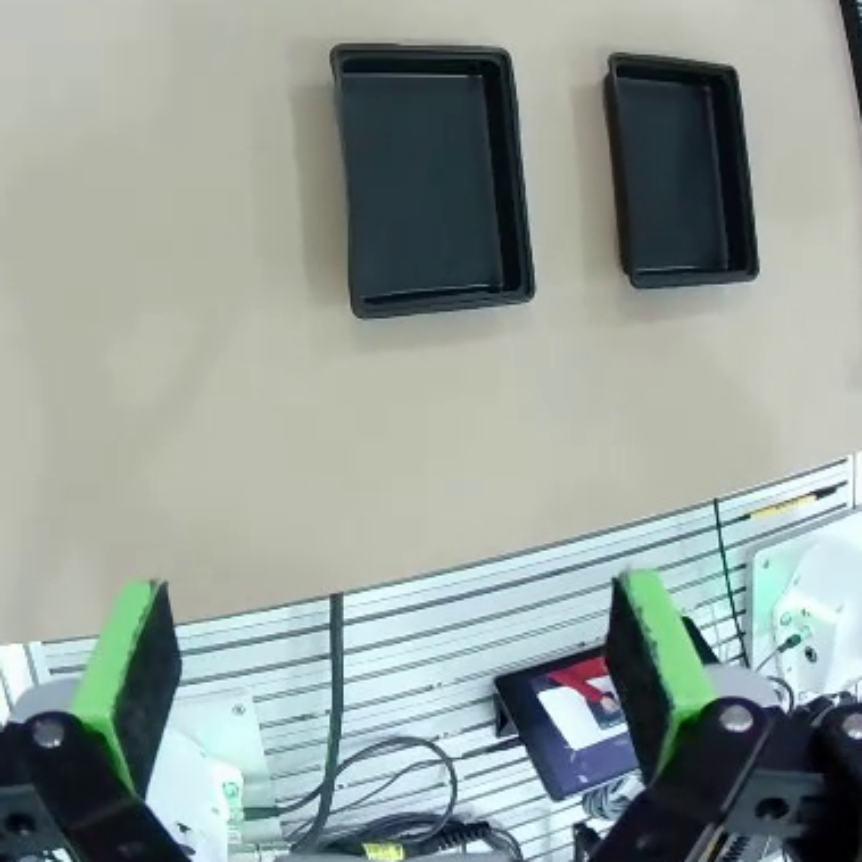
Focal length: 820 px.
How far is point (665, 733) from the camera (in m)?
0.101
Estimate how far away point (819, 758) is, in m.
0.089
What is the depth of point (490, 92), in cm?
59.5
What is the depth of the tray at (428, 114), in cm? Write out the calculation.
True size ~ 12.7 cm
Opposite edges: (347, 182), (519, 168)
Size in pixels = sqrt((519 - 347)**2 + (182 - 168)**2) = 173 px
Depth = focal length * true size / size in pixels = 820 * 12.7 / 173 = 60.2 cm
